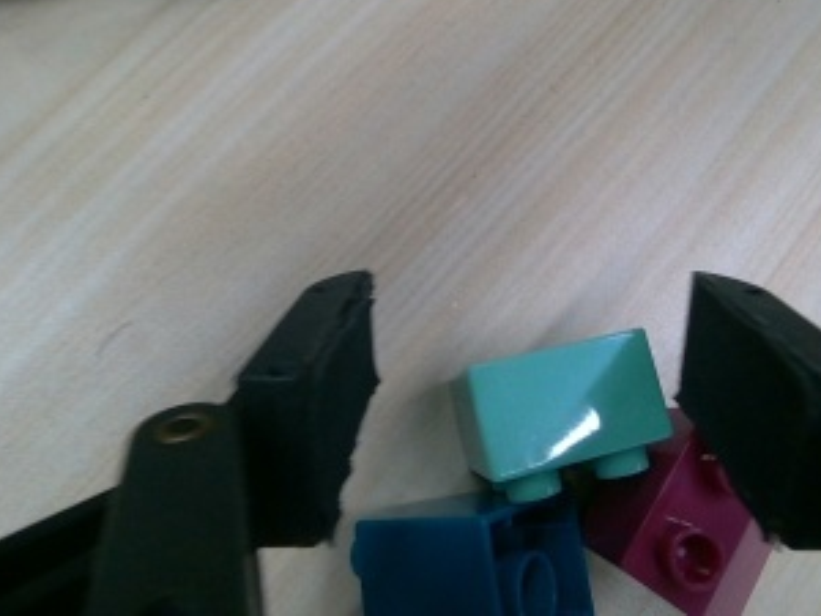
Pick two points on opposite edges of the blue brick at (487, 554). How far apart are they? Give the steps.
Physical span: about 4.3 cm
Edges: (351, 554), (584, 554)
Span in pixels = 584 - 351 = 233 px
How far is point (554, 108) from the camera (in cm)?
14.5
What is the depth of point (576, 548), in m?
0.112
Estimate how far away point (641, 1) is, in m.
0.156
